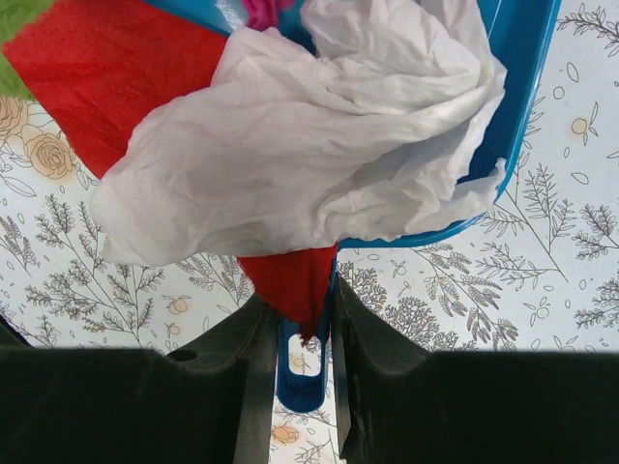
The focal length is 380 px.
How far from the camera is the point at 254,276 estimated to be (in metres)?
0.109

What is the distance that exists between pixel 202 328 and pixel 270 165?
20.2 cm

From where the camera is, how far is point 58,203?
0.774 feet

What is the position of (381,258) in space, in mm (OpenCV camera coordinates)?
(45, 14, 238)

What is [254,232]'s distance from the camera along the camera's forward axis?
0.305 ft

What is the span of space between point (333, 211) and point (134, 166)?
4.7cm

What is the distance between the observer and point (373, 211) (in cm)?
9.2

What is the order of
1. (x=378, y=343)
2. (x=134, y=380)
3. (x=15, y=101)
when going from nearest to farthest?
(x=134, y=380)
(x=378, y=343)
(x=15, y=101)

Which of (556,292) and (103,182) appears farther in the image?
(556,292)

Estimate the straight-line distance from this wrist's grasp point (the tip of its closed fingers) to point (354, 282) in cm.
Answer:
10.0

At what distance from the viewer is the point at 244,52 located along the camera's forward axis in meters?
0.085

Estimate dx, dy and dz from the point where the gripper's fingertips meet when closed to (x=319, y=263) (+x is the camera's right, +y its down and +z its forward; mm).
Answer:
(4, -11, -38)

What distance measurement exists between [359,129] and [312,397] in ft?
0.340

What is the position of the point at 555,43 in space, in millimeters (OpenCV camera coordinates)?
(127, -100, 194)

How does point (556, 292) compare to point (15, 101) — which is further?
point (556, 292)

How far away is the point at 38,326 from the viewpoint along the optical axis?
0.267 m

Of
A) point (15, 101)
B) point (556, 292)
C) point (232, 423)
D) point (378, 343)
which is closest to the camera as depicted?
point (232, 423)

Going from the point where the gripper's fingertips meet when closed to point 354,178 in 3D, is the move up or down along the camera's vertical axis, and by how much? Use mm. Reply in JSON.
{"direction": "up", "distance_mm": 33}

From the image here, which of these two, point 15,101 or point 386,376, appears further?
point 15,101

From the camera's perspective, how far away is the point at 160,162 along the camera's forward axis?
8.5cm

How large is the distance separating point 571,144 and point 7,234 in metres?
0.348

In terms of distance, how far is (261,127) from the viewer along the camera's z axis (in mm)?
84

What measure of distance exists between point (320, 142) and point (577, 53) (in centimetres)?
19.0

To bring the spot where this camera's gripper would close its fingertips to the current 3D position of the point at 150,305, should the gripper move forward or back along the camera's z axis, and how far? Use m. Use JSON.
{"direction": "forward", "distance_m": 0.108}

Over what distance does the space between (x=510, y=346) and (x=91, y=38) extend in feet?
0.909

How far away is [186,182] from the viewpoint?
3.37 inches

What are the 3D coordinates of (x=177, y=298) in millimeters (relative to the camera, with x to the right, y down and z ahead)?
(-89, 42, 254)
